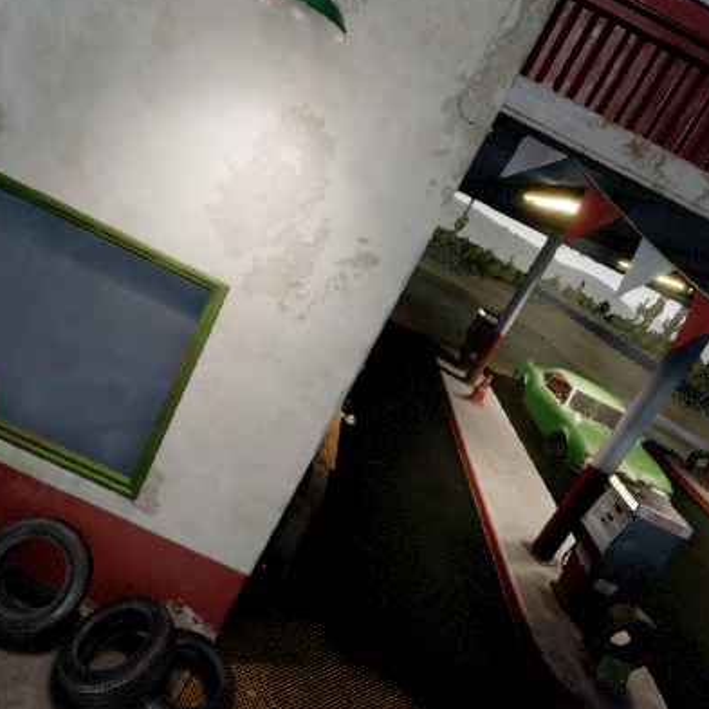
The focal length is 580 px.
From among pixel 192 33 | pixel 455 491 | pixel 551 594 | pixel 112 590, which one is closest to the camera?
pixel 192 33

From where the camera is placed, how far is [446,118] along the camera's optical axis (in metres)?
2.98

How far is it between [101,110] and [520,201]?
11235mm

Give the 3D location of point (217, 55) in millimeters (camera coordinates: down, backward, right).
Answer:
(-1557, -2901, -716)

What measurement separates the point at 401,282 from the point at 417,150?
0.71 metres

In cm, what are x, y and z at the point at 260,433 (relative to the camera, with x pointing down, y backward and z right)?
(48, -356, -59)

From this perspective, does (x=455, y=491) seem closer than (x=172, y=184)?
No

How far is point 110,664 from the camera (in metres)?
3.72

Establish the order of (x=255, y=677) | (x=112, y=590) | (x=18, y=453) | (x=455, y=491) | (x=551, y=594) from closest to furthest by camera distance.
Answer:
(x=18, y=453) → (x=112, y=590) → (x=255, y=677) → (x=551, y=594) → (x=455, y=491)

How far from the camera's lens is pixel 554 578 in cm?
722

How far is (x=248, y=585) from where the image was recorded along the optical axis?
492cm

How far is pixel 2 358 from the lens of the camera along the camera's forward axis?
3.50 m

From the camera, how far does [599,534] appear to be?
6485mm

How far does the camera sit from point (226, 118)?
3.00m

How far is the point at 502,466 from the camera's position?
32.1 ft

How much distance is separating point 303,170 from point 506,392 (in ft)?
43.3

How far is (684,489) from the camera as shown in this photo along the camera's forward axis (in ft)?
49.6

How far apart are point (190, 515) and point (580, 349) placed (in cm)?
3376

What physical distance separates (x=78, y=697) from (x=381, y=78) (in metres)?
3.77

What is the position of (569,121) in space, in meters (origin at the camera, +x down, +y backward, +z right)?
(-1.20, -2.97, 1.09)

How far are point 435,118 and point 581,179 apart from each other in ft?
11.6

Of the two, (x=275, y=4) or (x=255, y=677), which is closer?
(x=275, y=4)

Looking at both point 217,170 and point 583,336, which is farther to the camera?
point 583,336
